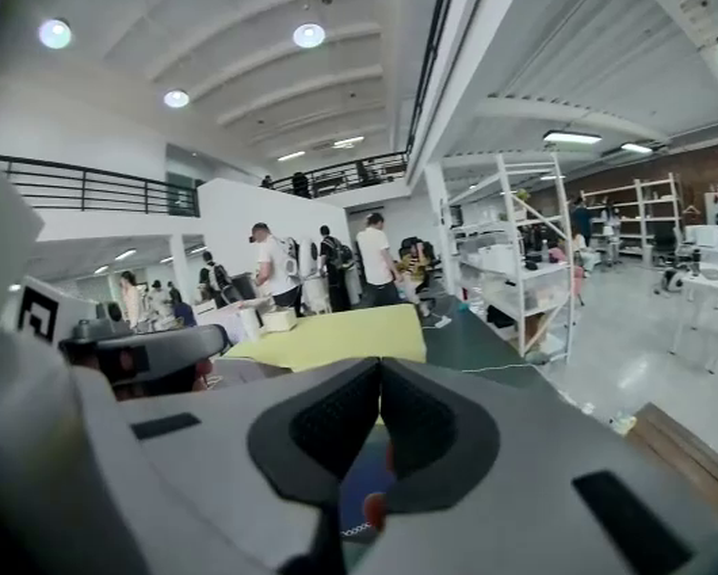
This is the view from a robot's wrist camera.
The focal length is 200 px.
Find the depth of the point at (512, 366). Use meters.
Roughly 1.405 meters.
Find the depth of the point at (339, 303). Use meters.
Roughly 3.929 meters.
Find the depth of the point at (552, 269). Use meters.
Roughly 1.275 meters.
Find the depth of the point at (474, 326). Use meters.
Roughly 2.230 meters.
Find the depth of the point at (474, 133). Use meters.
Roughly 2.354 meters.
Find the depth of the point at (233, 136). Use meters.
Roughly 5.856 meters.
